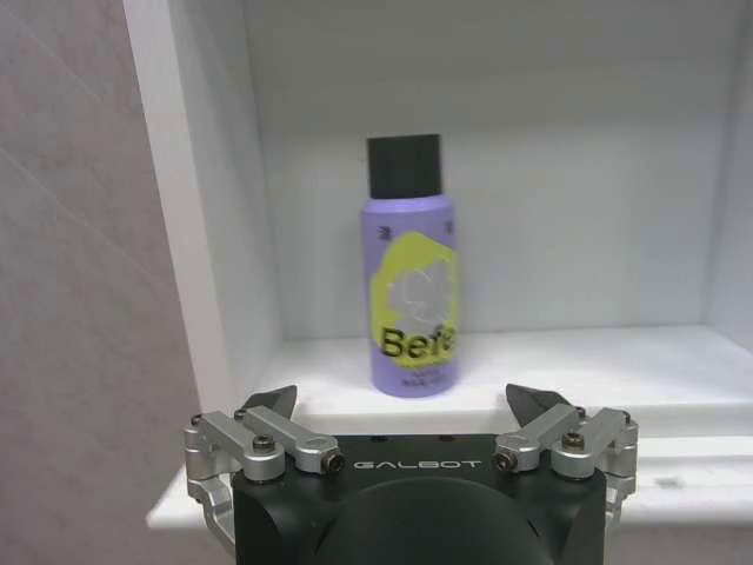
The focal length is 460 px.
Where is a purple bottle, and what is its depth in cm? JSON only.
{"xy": [406, 217], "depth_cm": 19.6}
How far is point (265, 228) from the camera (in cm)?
26.7
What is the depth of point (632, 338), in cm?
27.0
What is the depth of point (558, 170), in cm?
26.6
